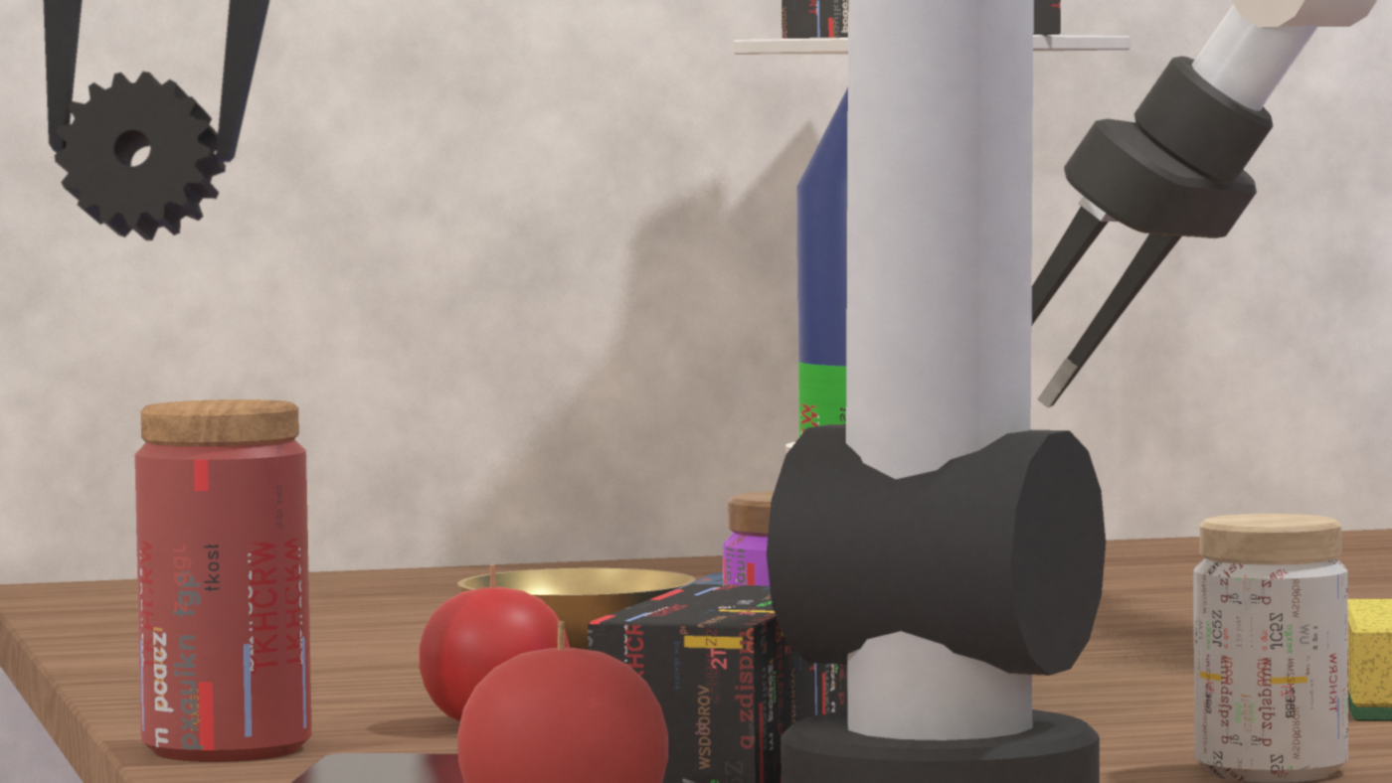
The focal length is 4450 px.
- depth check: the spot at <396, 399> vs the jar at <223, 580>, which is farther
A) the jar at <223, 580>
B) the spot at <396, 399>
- B
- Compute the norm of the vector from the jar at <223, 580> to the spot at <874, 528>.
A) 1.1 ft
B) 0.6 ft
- A
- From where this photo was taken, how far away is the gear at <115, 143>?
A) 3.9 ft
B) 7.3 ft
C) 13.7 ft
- A
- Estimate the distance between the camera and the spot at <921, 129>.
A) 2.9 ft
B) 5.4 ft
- B
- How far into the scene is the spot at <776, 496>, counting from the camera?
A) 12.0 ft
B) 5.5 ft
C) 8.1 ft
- B
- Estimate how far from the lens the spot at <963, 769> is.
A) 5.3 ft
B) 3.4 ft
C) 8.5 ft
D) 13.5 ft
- A
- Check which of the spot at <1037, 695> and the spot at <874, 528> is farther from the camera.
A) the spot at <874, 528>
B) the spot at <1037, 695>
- B
